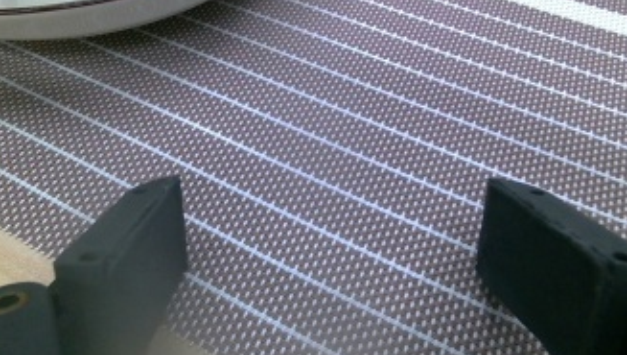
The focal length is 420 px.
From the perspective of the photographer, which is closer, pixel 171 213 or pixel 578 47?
pixel 171 213

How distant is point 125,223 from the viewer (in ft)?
0.218

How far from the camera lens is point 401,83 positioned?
0.135 meters

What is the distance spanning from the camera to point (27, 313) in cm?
5.3

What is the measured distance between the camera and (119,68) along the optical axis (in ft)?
0.439

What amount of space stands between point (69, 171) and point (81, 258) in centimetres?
6.9

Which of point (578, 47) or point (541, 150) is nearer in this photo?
point (541, 150)

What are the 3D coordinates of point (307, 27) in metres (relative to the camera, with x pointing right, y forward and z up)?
(-0.002, 0.146, 0.053)

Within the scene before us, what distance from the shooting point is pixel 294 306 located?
9.9 centimetres

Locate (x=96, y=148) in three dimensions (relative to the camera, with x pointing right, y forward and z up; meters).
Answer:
(-0.063, 0.118, 0.008)

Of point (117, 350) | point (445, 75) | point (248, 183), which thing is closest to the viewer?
point (117, 350)

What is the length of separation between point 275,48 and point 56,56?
7.4cm

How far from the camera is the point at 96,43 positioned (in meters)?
0.139

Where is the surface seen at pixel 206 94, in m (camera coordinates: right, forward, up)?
(-0.034, 0.130, 0.026)

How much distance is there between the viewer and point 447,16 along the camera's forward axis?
151 mm

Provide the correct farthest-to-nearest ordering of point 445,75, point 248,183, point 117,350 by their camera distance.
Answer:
point 445,75 > point 248,183 > point 117,350

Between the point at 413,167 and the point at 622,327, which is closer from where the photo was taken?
the point at 622,327

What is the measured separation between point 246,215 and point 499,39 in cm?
10.7

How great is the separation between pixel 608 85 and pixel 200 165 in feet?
0.433

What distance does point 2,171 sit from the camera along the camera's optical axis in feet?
0.372

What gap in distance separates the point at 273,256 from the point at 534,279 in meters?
0.058

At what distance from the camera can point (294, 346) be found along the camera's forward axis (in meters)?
0.095

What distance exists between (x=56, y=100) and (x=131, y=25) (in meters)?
0.036
